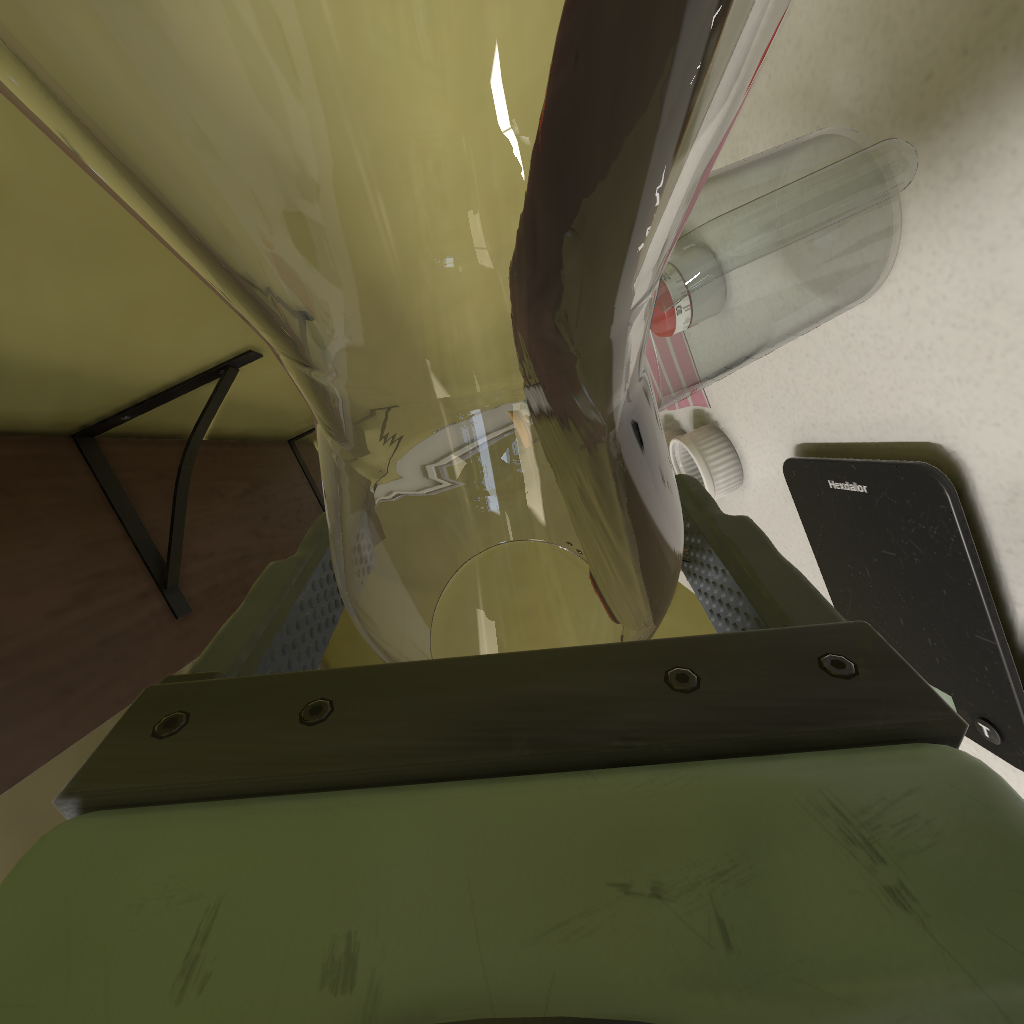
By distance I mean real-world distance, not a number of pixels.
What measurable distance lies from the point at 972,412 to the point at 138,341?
1.744ft

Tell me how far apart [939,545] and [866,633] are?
319 millimetres

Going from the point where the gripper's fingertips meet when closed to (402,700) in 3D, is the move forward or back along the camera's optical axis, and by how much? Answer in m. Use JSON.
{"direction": "back", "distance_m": 0.094}

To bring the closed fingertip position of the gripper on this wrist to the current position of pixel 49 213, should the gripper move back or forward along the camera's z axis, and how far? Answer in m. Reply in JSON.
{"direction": "forward", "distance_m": 0.062}

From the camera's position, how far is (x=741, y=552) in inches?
4.53

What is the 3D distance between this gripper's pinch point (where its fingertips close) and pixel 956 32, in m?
0.271

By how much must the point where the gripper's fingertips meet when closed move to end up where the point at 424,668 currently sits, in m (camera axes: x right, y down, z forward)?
(-0.012, 0.021, -0.088)

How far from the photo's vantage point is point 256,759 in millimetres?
64

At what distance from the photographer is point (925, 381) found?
29.1 cm

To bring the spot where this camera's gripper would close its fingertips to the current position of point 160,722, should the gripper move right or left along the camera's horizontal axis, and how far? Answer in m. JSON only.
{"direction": "left", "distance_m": 0.048}

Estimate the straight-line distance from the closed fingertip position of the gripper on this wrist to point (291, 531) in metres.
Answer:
0.732

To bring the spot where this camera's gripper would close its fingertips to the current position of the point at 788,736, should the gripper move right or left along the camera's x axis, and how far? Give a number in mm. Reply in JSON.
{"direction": "right", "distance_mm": 34}

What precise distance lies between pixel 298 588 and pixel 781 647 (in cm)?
10.3

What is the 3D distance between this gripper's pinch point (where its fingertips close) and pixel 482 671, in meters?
0.093

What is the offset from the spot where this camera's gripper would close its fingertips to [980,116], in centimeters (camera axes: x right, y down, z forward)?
(19.6, -16.7, 4.6)

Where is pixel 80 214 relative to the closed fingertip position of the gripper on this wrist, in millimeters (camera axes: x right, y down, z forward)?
(-199, -140, 70)

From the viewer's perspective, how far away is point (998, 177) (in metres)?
0.213

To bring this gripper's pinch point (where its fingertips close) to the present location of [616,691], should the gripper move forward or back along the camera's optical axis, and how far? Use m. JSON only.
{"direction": "back", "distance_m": 0.096}

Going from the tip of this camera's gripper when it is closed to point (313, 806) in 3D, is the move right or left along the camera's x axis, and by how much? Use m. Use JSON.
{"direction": "left", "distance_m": 0.021}

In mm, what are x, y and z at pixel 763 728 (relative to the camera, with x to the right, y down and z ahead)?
(30, 26, 61)
